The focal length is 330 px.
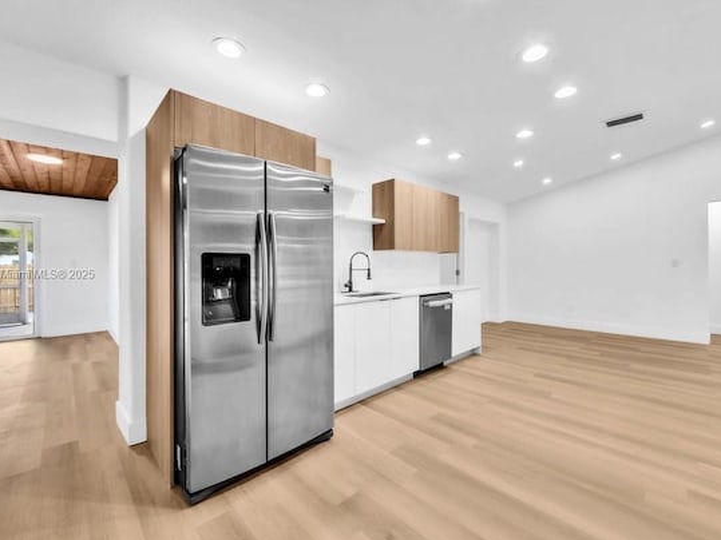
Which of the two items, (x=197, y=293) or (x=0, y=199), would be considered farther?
(x=0, y=199)

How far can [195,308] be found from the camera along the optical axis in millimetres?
1724

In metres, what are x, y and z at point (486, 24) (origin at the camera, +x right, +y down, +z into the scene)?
(0.81, -1.58, 2.18)

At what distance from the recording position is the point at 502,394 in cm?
322

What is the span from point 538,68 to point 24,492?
449 centimetres

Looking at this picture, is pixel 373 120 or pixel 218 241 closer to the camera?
pixel 218 241

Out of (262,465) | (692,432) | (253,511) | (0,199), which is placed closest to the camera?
(253,511)

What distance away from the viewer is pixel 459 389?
3359mm

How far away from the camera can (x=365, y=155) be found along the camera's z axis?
420 cm

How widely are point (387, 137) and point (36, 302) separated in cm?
654

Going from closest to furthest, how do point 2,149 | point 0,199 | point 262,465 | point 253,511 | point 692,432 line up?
point 253,511 < point 262,465 < point 692,432 < point 2,149 < point 0,199

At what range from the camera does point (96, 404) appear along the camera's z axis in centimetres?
297

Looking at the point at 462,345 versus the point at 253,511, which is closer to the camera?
the point at 253,511

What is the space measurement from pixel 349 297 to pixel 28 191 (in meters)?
6.10

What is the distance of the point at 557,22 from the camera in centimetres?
224

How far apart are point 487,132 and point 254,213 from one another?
10.3ft

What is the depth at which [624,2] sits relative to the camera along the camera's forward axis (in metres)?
2.15

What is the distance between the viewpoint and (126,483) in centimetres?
188

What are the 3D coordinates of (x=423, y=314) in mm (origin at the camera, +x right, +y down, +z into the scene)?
(686, 497, 3656)

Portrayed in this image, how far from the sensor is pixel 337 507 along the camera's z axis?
1699 millimetres

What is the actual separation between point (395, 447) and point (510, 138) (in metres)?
3.76

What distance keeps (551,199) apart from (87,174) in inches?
312

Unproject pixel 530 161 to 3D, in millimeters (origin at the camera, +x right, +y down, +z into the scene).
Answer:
(2550, -1638, 5080)
